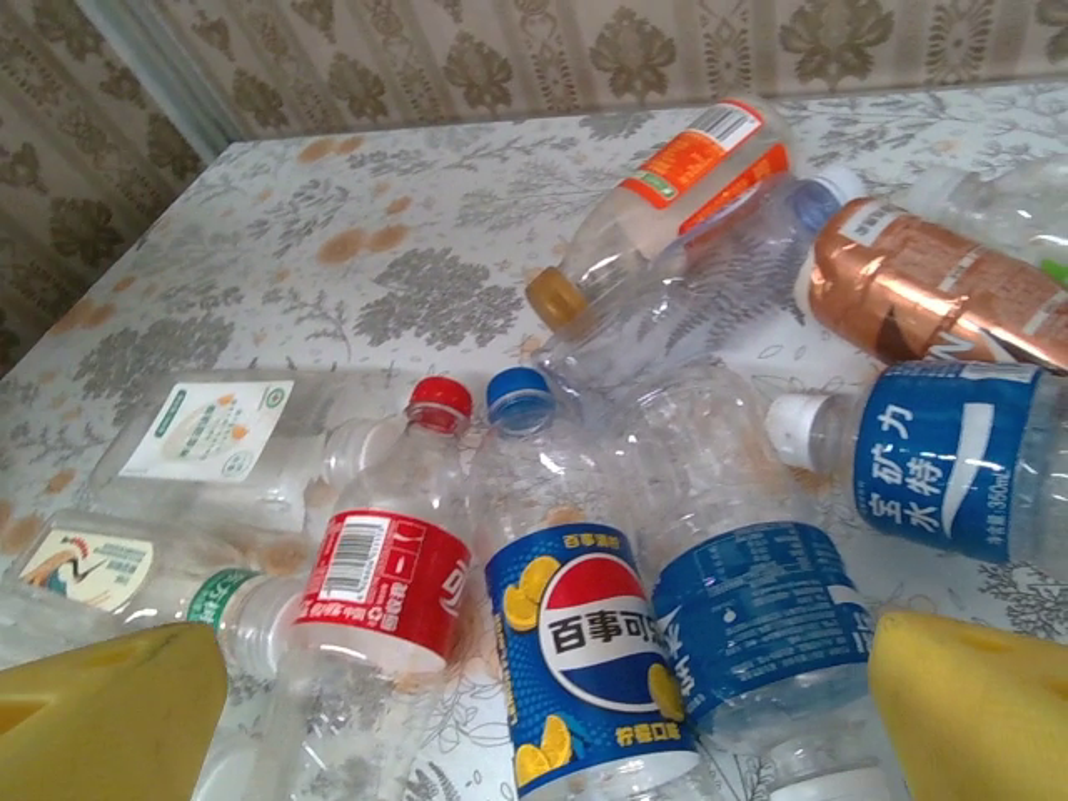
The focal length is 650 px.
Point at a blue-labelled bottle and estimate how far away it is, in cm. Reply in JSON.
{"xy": [947, 454], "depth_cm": 20.3}
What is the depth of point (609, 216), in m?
0.334
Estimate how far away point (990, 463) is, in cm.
19.5
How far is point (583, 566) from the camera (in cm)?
21.8
